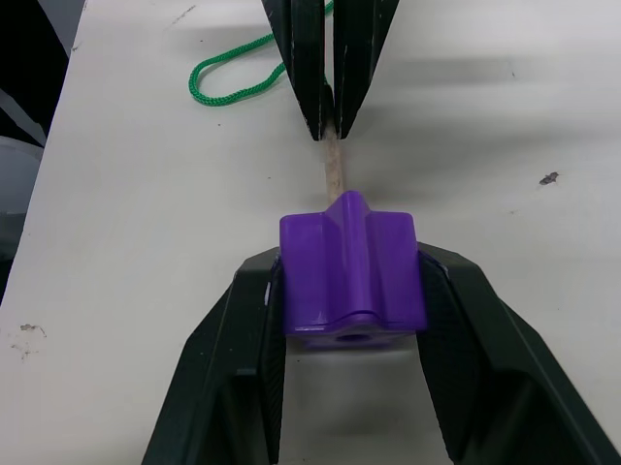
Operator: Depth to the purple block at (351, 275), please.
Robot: I'd say 7.2cm.
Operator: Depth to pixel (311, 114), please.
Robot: I'd say 9.8cm.
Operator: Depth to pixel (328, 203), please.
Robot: I'd say 10.8cm.
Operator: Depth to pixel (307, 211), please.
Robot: I'd say 10.9cm.
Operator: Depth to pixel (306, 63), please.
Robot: I'd say 9.0cm.
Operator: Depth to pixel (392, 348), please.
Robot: I'd say 9.2cm.
